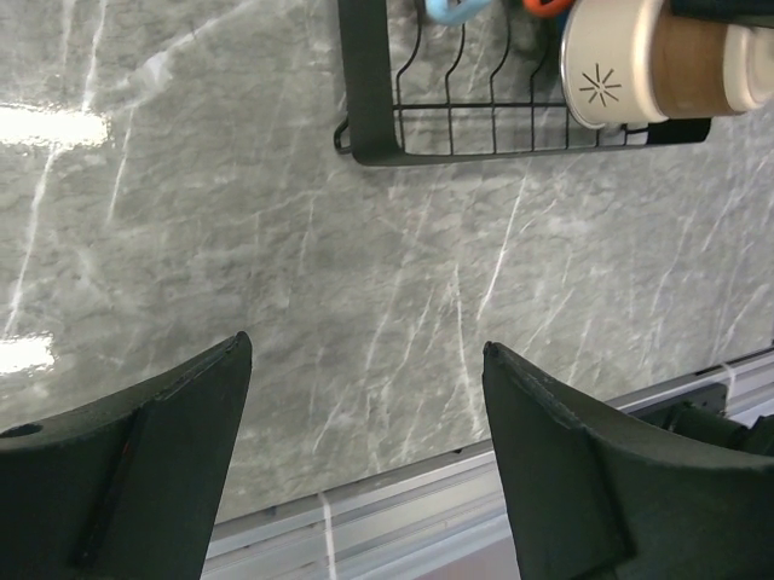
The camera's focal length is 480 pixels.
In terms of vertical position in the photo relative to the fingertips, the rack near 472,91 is further up.
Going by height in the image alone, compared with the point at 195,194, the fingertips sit lower.
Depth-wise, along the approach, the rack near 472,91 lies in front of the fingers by 23.8 cm.
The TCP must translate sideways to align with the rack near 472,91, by 6.4 cm to the right.
